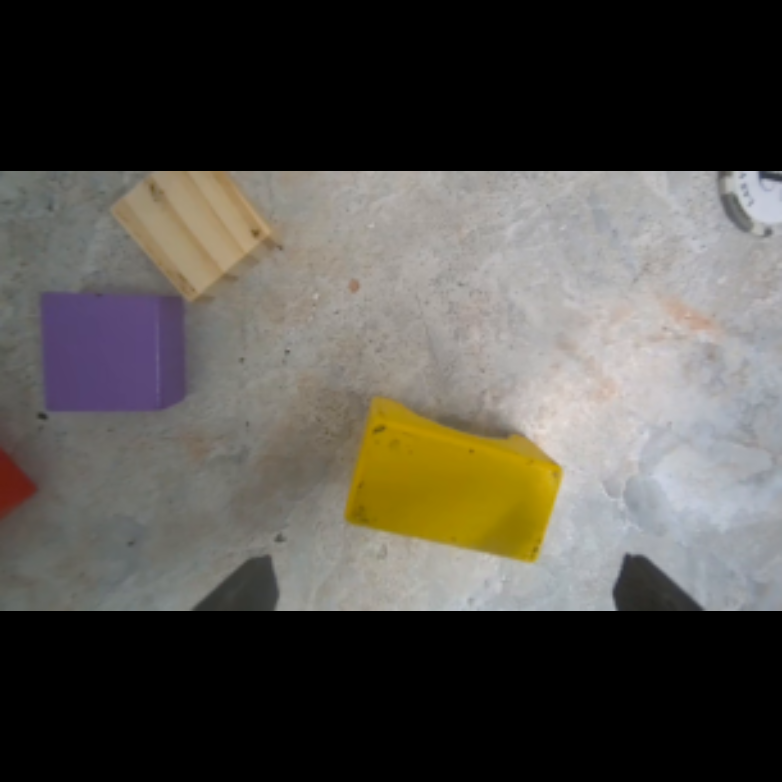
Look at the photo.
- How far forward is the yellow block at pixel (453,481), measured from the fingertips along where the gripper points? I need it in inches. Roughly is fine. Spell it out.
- one inch
